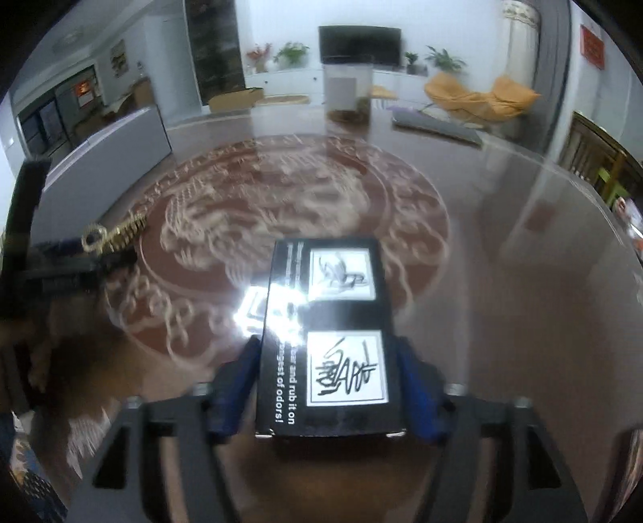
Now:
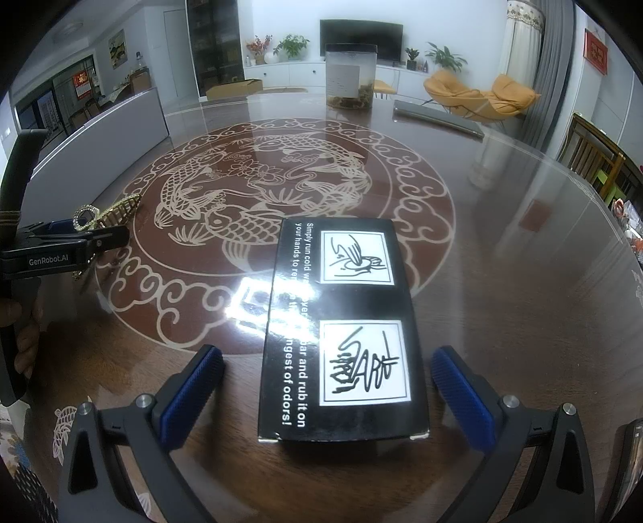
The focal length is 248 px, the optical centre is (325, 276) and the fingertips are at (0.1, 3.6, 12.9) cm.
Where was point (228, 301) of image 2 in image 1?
[231, 319]
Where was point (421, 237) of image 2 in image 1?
[415, 254]
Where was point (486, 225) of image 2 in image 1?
[482, 241]
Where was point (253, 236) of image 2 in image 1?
[255, 259]
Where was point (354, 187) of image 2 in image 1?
[351, 206]
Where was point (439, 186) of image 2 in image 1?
[435, 201]
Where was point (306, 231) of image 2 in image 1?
[296, 252]
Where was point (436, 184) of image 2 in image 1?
[432, 199]
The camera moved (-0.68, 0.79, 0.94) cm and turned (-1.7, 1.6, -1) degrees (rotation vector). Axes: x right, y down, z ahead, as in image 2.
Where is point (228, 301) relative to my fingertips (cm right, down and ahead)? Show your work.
Match in image 1: (231, 319)
Lens distortion: too large to triangulate
Depth by eye ~ 13.3 cm
Right of the camera ~ -5.5 cm
Down from the camera ~ 1.4 cm
From the fingertips = (right, down, depth) - fingertips = (-5.5, 1.4, 13.3) - (0.1, 3.6, 12.9) = (-5.6, -2.2, 0.4) cm
Would the fingertips close on that exact spot? no
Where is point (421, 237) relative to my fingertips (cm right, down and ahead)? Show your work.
Match in image 1: (415, 254)
Lens distortion: too large to triangulate
Depth by eye ~ 16.1 cm
Right of the camera ~ 6.7 cm
Down from the camera ~ -2.6 cm
From the fingertips = (right, down, depth) - fingertips = (6.7, -2.6, 16.1) - (0.1, 3.6, 12.9) = (6.6, -6.2, 3.2) cm
Would the fingertips close on that exact spot? no
